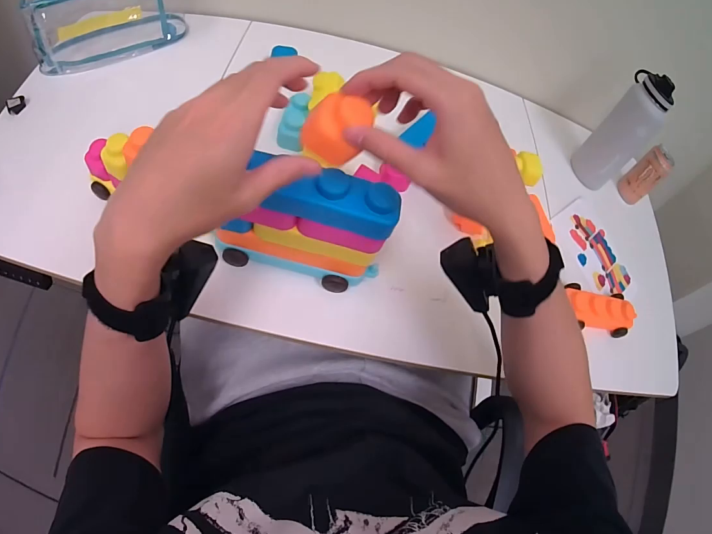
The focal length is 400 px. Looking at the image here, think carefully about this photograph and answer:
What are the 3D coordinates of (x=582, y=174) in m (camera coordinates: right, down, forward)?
(0.476, -0.180, 0.704)

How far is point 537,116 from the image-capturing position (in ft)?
2.493

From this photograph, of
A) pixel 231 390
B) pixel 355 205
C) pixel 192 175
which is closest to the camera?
pixel 192 175

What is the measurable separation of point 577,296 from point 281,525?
0.505 metres

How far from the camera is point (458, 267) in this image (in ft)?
1.097

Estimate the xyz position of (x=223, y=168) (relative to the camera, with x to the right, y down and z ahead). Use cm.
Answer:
(-7.2, -5.5, 20.7)

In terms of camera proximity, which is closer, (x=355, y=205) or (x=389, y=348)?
(x=355, y=205)

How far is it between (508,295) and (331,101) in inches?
7.87

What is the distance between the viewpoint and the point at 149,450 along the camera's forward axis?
301 millimetres

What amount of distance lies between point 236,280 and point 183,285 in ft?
0.584

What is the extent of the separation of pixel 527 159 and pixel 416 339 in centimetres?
32.1

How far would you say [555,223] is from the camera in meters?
0.647

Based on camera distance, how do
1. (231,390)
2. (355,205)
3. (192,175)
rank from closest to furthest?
1. (192,175)
2. (355,205)
3. (231,390)

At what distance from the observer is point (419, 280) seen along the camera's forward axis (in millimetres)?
517

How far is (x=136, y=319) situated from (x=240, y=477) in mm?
177

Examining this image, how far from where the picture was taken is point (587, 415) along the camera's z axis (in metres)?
0.336

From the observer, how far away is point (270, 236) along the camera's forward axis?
1.358 ft

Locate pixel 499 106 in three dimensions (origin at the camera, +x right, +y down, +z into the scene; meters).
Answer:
(0.321, -0.331, 0.761)

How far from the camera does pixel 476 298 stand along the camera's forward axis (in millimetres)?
354

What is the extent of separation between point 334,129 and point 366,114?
0.089ft

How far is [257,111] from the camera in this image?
0.682 ft

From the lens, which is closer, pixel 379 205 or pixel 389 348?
pixel 379 205
